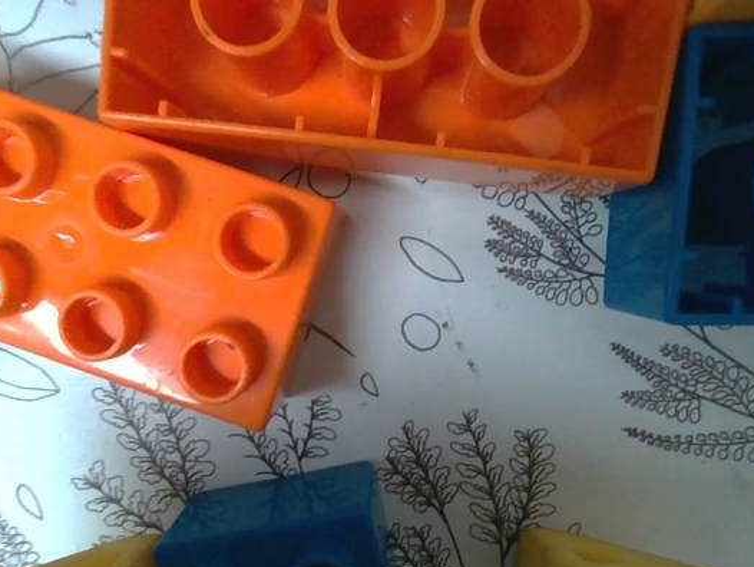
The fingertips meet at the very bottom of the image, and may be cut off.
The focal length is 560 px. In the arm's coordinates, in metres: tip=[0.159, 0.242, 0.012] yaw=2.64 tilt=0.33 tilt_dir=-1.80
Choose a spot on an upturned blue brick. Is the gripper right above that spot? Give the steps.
Upturned blue brick: at (714, 185)
Going straight down, the gripper lands at: (345, 557)
Error right in the image ~ 0.046 m
Error up in the image ~ 0.057 m
Image right, in the arm's axes = (cos(yaw), sin(yaw)) = (cos(2.64), sin(2.64)) = (-0.877, 0.481)
Image up, in the arm's axes = (-sin(yaw), cos(yaw)) = (-0.481, -0.877)
Move = error right * image right + error up * image up = 0.046 * (-0.877, 0.481) + 0.057 * (-0.481, -0.877) = (-0.068, -0.028) m
New position = tip + move = (0.159, 0.242) + (-0.068, -0.028) = (0.091, 0.214) m
Distance to move = sqrt((-0.068)**2 + (-0.028)**2) = 0.074 m
Lined up (within 0.02 m)? 0.074 >= 0.02, so no
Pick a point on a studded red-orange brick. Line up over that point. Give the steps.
Studded red-orange brick: at (91, 244)
Going straight down, the gripper lands at: (345, 557)
Error right in the image ~ -0.030 m
Error up in the image ~ 0.051 m
Image right, in the arm's axes = (cos(yaw), sin(yaw)) = (cos(2.64), sin(2.64)) = (-0.877, 0.481)
Image up, in the arm's axes = (-sin(yaw), cos(yaw)) = (-0.481, -0.877)
Move = error right * image right + error up * image up = -0.030 * (-0.877, 0.481) + 0.051 * (-0.481, -0.877) = (0.002, -0.059) m
New position = tip + move = (0.159, 0.242) + (0.002, -0.059) = (0.161, 0.183) m
Distance to move = sqrt(0.002**2 + (-0.059)**2) = 0.059 m
Lined up before the move (within 0.02 m)? 0.059 >= 0.02, so no
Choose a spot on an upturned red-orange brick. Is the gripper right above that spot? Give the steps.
Upturned red-orange brick: at (392, 72)
Going straight down, the gripper lands at: (345, 557)
Error right in the image ~ 0.008 m
Error up in the image ~ 0.069 m
Image right, in the arm's axes = (cos(yaw), sin(yaw)) = (cos(2.64), sin(2.64)) = (-0.877, 0.481)
Image up, in the arm's axes = (-sin(yaw), cos(yaw)) = (-0.481, -0.877)
Move = error right * image right + error up * image up = 0.008 * (-0.877, 0.481) + 0.069 * (-0.481, -0.877) = (-0.040, -0.057) m
New position = tip + move = (0.159, 0.242) + (-0.040, -0.057) = (0.119, 0.185) m
Distance to move = sqrt((-0.040)**2 + (-0.057)**2) = 0.070 m
Lined up (within 0.02 m)? 0.070 >= 0.02, so no
